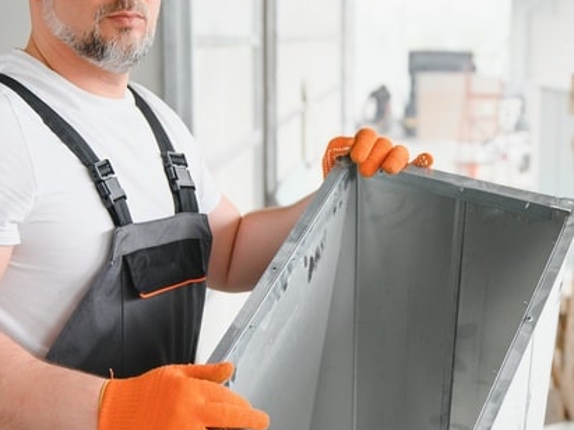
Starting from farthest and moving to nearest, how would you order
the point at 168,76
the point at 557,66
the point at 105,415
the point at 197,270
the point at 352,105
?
1. the point at 352,105
2. the point at 557,66
3. the point at 168,76
4. the point at 197,270
5. the point at 105,415

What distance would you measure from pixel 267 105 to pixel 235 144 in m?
1.28

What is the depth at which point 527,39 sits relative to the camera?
21.5 metres

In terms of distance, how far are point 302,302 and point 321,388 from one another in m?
0.28

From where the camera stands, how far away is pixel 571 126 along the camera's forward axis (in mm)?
8569

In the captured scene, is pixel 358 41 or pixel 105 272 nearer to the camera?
pixel 105 272

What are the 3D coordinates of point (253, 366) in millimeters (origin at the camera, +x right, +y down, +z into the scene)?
(-47, 216, 1622)

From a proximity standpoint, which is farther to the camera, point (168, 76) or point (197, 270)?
point (168, 76)

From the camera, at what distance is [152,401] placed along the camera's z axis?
1.41m

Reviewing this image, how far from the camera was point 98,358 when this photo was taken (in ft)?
5.53

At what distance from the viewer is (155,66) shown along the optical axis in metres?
4.03

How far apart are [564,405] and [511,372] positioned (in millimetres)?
4889

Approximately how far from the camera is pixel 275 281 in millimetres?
1636

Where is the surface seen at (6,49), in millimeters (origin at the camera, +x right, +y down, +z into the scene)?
(-930, -551, 4004)

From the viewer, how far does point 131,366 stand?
1736mm

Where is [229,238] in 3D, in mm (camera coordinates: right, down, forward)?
(-102, 43, 2090)

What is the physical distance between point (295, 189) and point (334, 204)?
6.32 metres

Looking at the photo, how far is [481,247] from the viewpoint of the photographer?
6.51 ft

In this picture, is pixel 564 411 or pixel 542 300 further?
pixel 564 411

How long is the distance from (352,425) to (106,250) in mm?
694

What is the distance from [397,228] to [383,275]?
3.8 inches

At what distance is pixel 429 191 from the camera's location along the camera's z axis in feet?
6.55

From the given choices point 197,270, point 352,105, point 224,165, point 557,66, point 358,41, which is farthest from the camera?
point 358,41
